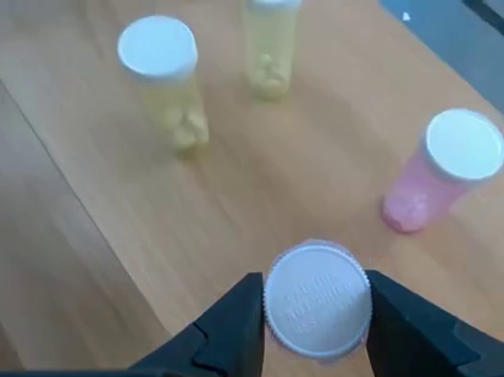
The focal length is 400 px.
Would the pink bottle at pixel (443, 171) have to move leftward in the image to sit directly above or below the white-capped bottle at pixel (317, 300)?
(A) no (B) yes
Answer: (B) yes
If the photo were cut vertically halfway between the pink bottle at pixel (443, 171) and the white-capped bottle at pixel (317, 300), would the white-capped bottle at pixel (317, 300) be on the left or right piece?
(A) right (B) left
Answer: (B) left
Scanning this photo from bottom to top, which do you reach first, the white-capped bottle at pixel (317, 300) or the pink bottle at pixel (443, 171)?
(A) the pink bottle (B) the white-capped bottle
Answer: (B) the white-capped bottle
